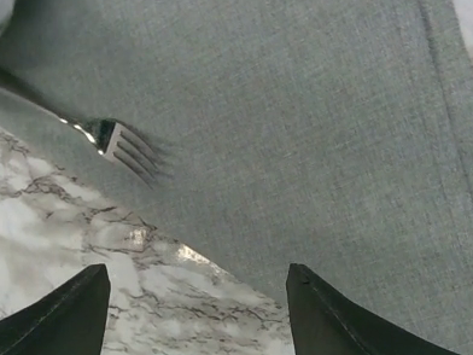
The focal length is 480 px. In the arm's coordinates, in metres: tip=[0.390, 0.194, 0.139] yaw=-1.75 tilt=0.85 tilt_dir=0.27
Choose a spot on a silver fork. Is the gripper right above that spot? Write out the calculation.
Silver fork: pixel (111, 138)
Spot straight below the gripper: (301, 224)
Gap right in the image ≈ -0.120 m
Gap up in the image ≈ 0.047 m
Image right, in the arm's axes = (cos(yaw), sin(yaw)) = (cos(-1.75), sin(-1.75)) = (-0.178, -0.984)
Image up, in the arm's axes = (-sin(yaw), cos(yaw)) = (0.984, -0.178)
Move = gap right * image right + gap up * image up = -0.120 * (-0.178, -0.984) + 0.047 * (0.984, -0.178) = (0.068, 0.110) m
Target = tip + move = (0.390, 0.194) + (0.068, 0.110) = (0.458, 0.304) m
Distance to move = sqrt(0.068^2 + 0.110^2) = 0.129 m
Lined up (within 0.02 m)? 0.129 >= 0.02, so no
